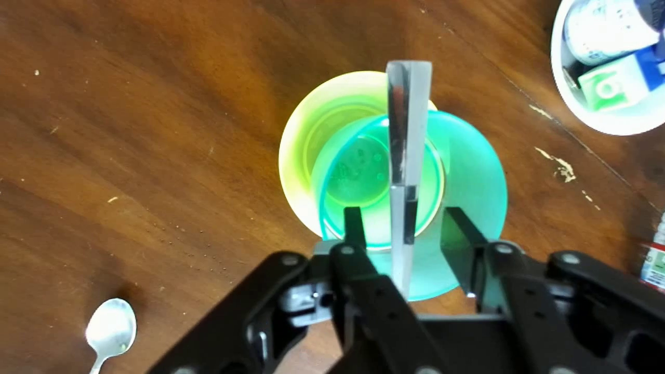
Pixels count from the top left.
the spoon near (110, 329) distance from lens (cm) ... 29.2
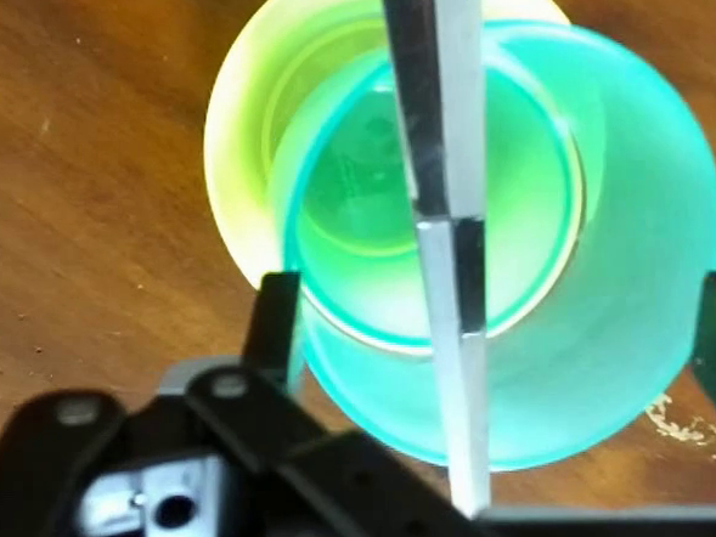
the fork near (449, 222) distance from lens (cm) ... 14.5
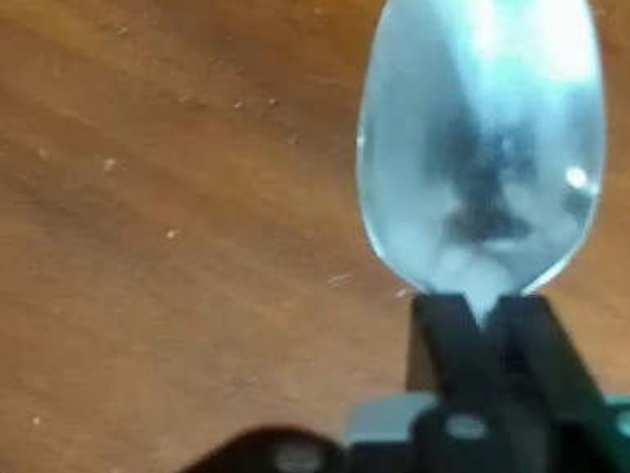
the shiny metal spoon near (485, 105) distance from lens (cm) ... 16.6
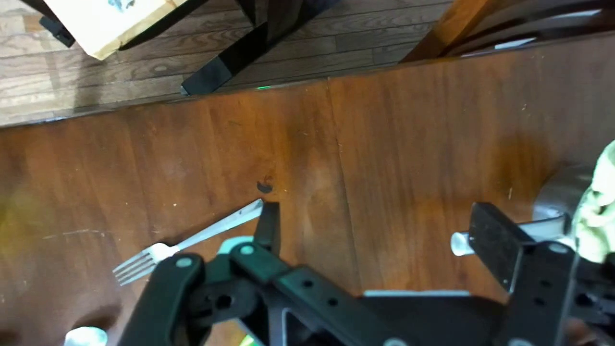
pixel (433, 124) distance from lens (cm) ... 44.3
